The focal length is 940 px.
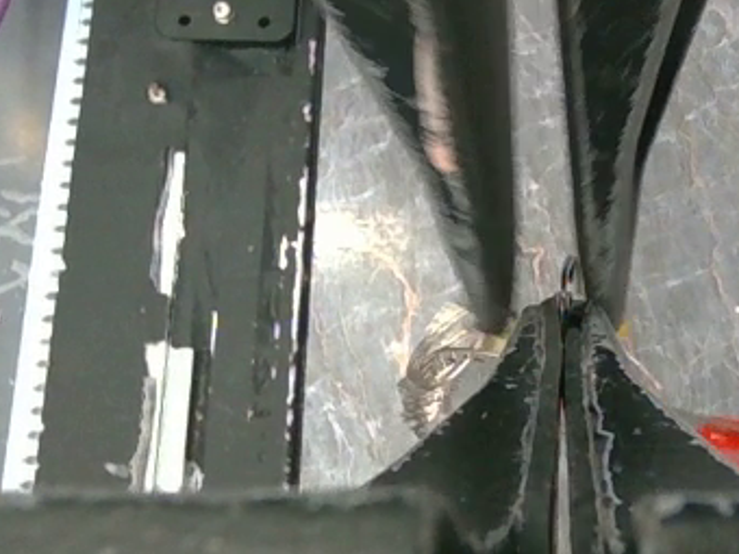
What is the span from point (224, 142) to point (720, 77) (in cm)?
25.8

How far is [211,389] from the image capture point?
0.472 meters

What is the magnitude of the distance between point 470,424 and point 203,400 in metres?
0.387

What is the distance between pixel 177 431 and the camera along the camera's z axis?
469 mm

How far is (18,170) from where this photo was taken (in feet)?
1.649

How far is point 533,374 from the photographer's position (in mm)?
111

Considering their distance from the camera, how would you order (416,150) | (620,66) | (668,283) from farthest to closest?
(668,283) > (416,150) > (620,66)

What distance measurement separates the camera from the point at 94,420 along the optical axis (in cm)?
47.4

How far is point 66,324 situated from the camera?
48.4 centimetres

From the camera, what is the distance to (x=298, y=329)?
472 millimetres

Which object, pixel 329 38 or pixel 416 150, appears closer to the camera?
pixel 416 150

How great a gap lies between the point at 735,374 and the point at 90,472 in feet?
1.000

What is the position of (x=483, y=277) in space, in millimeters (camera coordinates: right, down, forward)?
(19, 0, 149)

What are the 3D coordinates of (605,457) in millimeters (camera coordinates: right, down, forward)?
(22, 17, 86)

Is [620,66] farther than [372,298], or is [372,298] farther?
[372,298]

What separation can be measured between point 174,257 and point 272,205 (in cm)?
5.2

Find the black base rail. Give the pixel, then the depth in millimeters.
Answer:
(170, 237), 486 millimeters

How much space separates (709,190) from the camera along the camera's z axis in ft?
1.503
